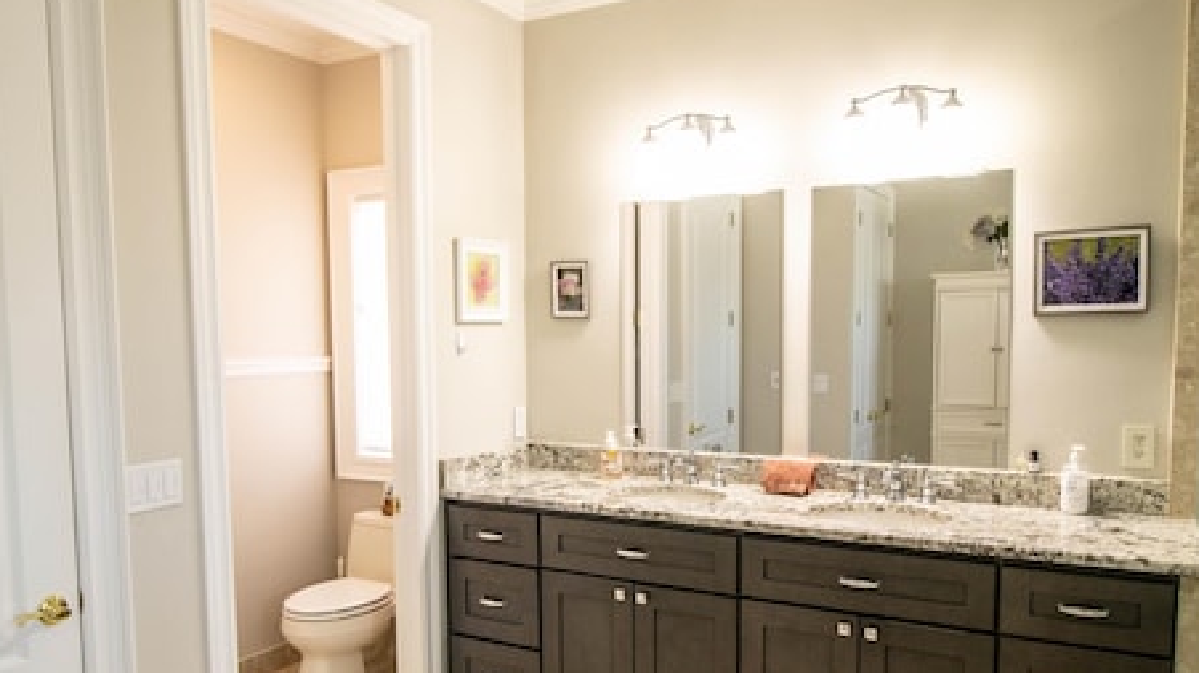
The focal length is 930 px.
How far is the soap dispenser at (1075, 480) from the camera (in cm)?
266.1
